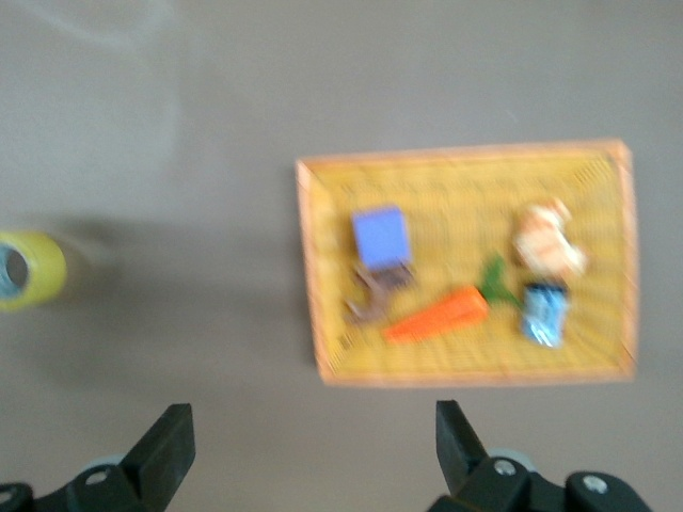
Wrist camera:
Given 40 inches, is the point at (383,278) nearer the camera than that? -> yes
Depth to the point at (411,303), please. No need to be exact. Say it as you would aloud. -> twenty-two inches
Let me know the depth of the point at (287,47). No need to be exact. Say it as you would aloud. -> twenty-two inches
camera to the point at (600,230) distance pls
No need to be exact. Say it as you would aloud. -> twenty inches
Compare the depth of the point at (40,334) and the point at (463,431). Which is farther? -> the point at (40,334)
